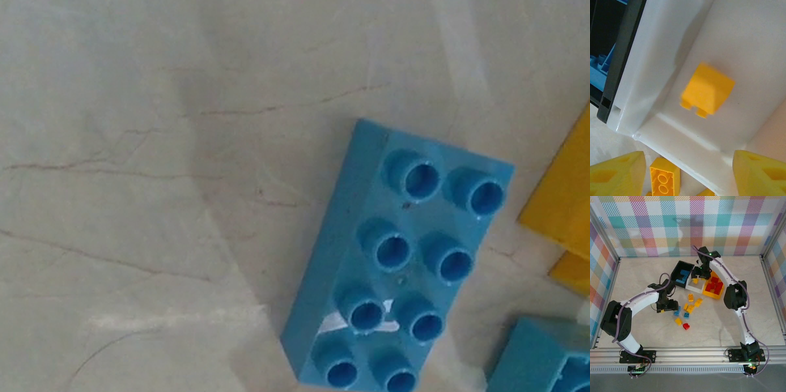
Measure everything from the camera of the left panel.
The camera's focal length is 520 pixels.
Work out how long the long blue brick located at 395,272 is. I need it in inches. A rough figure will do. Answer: 2 inches
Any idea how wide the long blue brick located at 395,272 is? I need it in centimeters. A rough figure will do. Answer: 4 centimeters
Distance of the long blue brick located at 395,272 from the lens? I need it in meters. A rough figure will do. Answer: 0.12 meters
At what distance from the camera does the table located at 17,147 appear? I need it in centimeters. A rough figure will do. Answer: 11 centimeters
